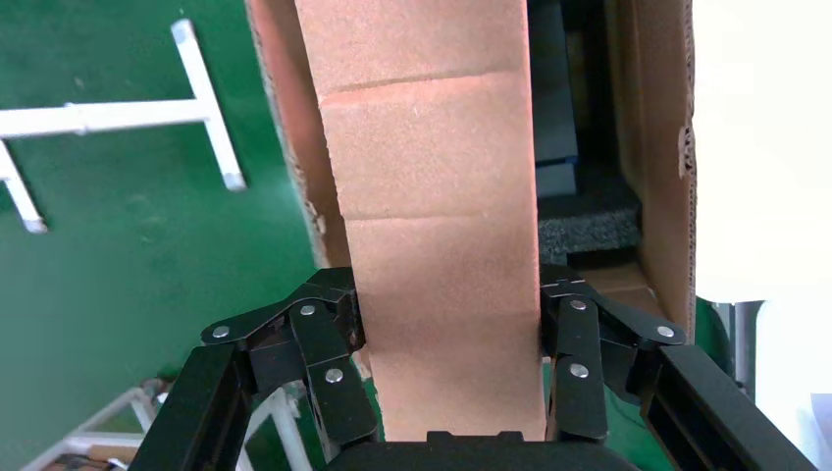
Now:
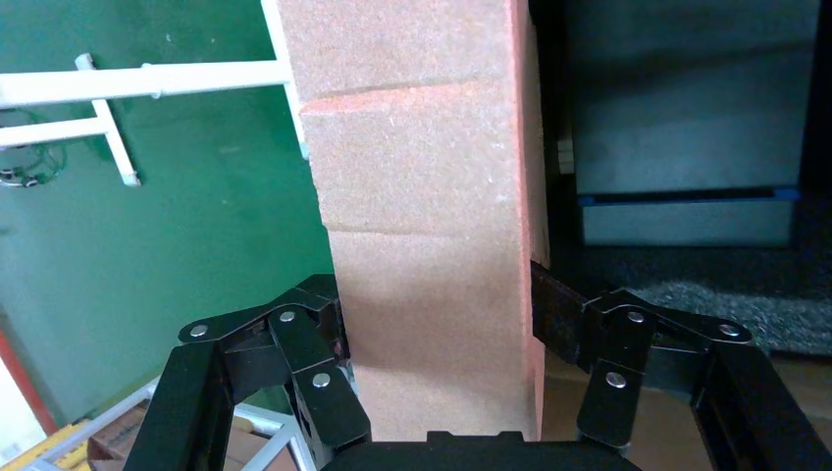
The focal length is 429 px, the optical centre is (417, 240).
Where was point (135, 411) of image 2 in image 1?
[50, 470]
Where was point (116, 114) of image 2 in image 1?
[17, 160]
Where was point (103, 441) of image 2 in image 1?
out of view
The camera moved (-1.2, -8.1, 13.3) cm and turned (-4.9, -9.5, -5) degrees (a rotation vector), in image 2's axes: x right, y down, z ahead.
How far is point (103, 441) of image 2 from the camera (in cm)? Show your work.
Same point in image 1: out of view, so can't triangulate
Estimated depth ~ 138.3 cm
